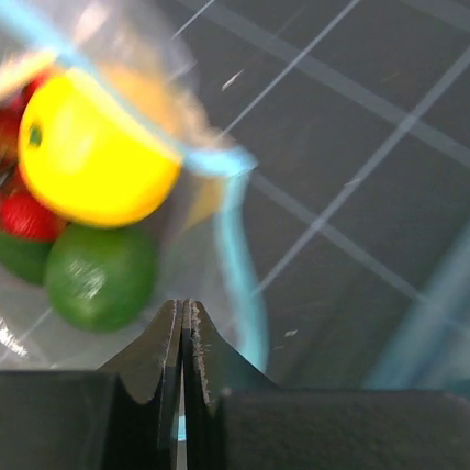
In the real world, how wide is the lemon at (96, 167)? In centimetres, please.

Just about 8 centimetres.

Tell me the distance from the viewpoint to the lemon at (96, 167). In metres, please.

Its depth is about 0.20 metres.

